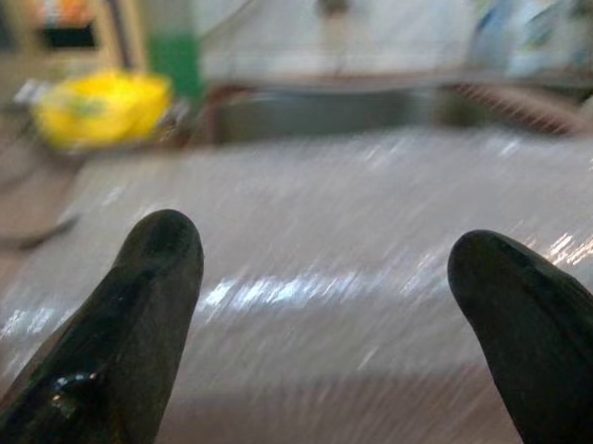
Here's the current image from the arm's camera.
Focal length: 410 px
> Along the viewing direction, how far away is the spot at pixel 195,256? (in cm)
9.5 centimetres
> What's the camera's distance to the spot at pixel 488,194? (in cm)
27.1 centimetres
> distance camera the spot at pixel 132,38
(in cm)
47.8 centimetres
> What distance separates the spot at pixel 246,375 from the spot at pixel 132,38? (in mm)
436 millimetres
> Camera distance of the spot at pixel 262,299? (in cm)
20.1 centimetres
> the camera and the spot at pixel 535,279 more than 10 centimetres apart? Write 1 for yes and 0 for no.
0
